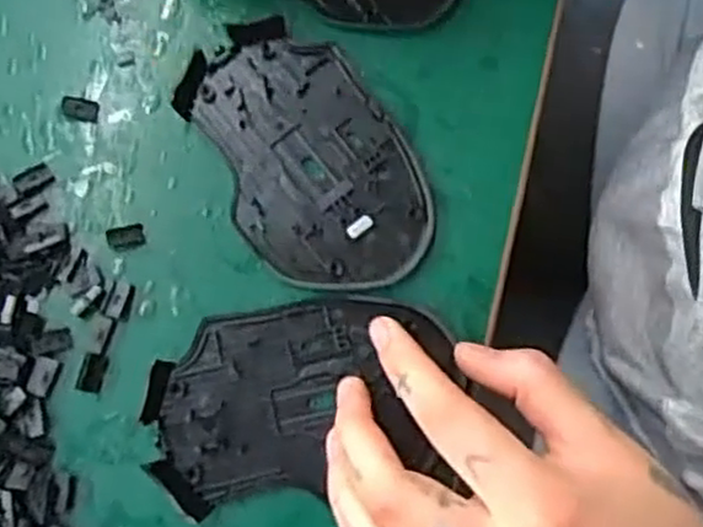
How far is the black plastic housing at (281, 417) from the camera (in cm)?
30.1
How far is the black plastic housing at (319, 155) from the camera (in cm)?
32.5
